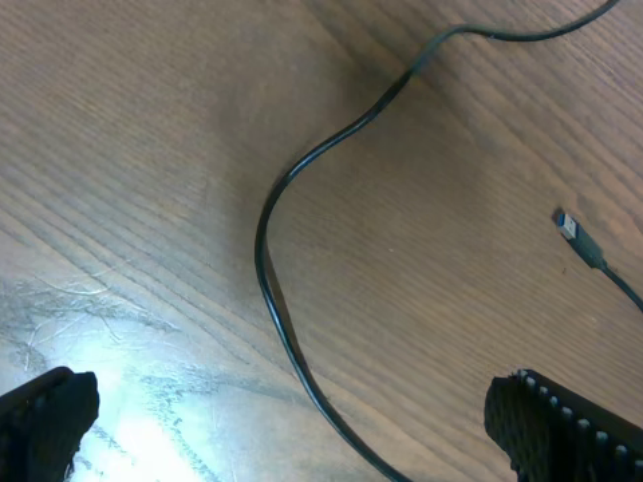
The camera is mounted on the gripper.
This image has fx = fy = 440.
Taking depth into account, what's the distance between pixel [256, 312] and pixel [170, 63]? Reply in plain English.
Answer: I get 14.5 cm.
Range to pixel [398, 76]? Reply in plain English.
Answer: About 26.2 cm from the camera.
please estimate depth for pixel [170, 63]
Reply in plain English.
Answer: About 23.2 cm from the camera.
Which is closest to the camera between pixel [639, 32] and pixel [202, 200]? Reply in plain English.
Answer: Pixel [202, 200] is in front.
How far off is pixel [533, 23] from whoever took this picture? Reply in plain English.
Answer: Roughly 28.3 cm.
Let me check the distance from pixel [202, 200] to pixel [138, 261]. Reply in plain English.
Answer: About 4.8 cm apart.
